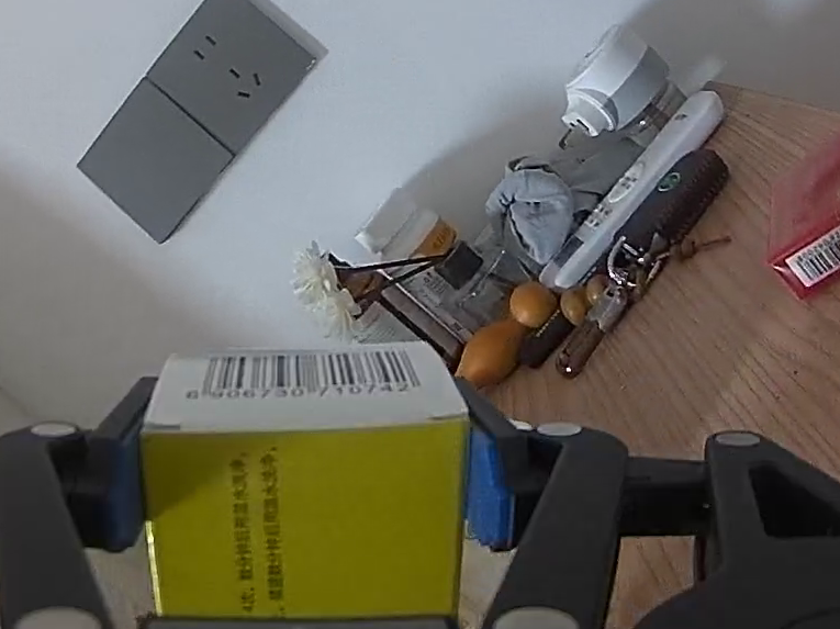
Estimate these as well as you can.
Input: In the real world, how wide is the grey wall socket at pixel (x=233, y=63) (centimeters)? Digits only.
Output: 8.6
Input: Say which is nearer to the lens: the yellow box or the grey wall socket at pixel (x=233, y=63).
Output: yellow box
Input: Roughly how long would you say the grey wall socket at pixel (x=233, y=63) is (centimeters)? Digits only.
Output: 18.0
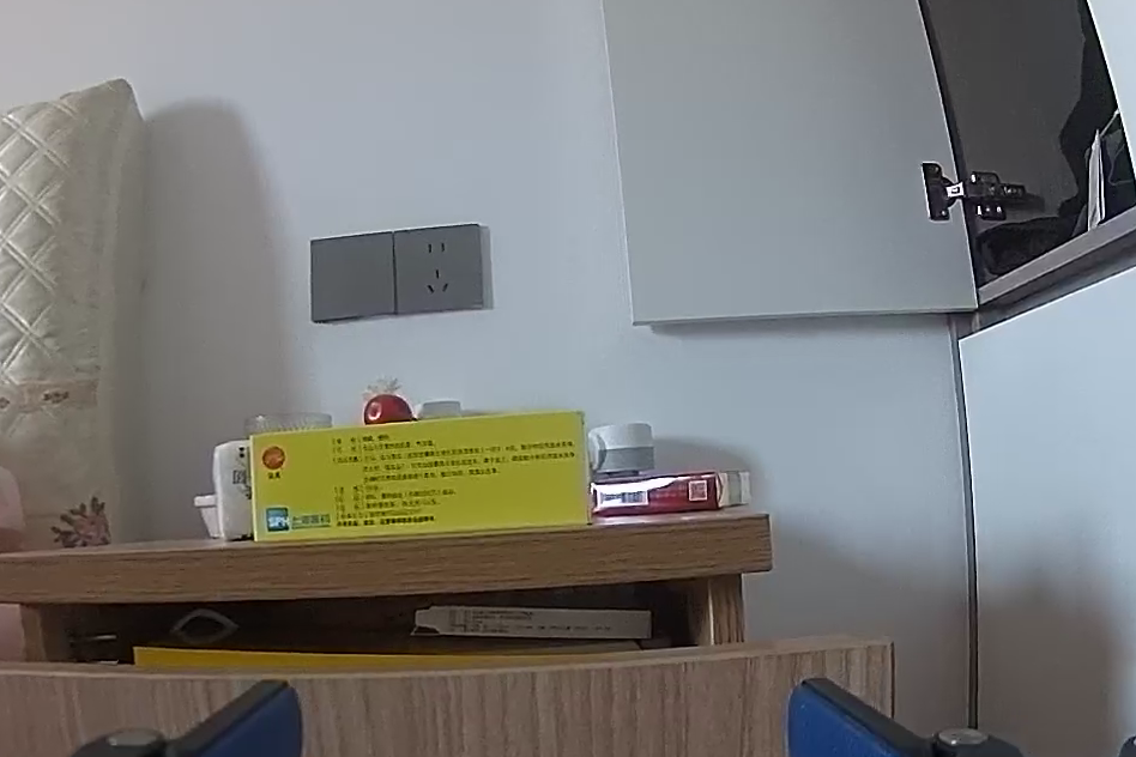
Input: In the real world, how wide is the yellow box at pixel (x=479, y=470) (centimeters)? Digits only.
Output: 5.2
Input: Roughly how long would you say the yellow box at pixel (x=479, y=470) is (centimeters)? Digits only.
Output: 16.2
